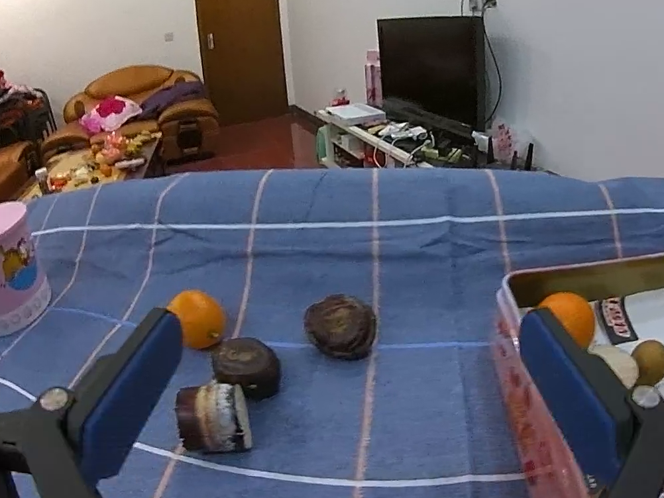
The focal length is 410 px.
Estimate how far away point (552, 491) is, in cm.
10.9
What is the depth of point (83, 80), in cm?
336.3
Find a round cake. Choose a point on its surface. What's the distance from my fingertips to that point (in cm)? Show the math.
Where the fingertips would meet: at (348, 302), depth ≈ 13.1 cm
Round cake: at (340, 324), depth ≈ 22.3 cm
Ahead = object depth − fingertip depth = 22.3 − 13.1 = 9.2 cm
Right of the fingertips ≈ -0.5 cm
Down from the fingertips ≈ 3.8 cm
Distance = √(ahead² + right² + down²) = √(9.2² + (-0.5)² + 3.8²) = 10.0 cm
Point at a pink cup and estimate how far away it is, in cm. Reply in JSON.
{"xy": [2, 240], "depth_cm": 21.9}
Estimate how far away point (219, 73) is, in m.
3.986
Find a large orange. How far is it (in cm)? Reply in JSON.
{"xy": [568, 309], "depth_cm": 17.7}
